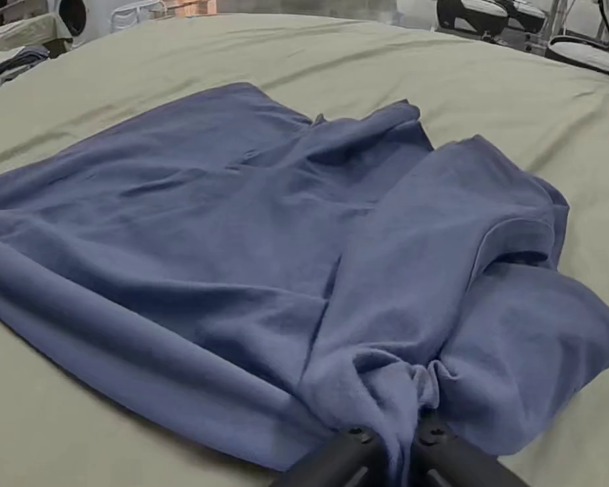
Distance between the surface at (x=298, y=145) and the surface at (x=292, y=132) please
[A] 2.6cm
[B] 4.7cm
B

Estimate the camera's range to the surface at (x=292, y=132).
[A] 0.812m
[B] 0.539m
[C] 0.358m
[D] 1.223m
C

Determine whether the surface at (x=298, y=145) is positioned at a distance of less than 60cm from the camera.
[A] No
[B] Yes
B

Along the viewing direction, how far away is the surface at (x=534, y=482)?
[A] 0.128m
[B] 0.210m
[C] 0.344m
A

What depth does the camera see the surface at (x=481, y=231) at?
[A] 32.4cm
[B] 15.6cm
B

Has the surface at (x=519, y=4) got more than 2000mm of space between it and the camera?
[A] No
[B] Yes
B

